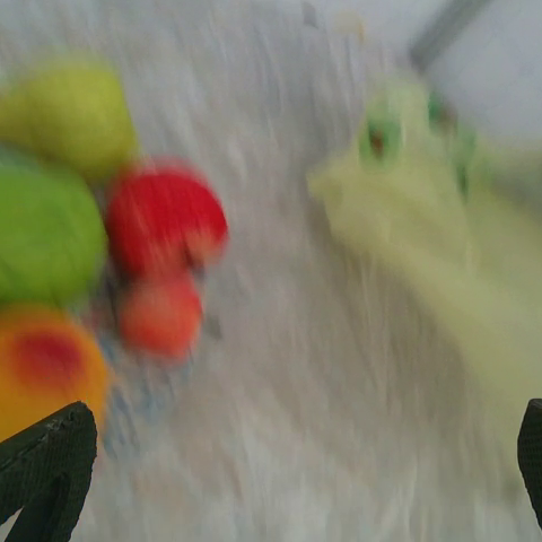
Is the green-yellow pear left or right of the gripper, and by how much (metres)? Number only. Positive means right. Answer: -0.121
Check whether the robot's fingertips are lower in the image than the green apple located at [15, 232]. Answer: yes
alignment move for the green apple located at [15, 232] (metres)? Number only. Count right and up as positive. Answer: -0.113, 0.009
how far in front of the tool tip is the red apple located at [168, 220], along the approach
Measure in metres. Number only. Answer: 0.143
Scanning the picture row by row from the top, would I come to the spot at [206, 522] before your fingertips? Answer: no
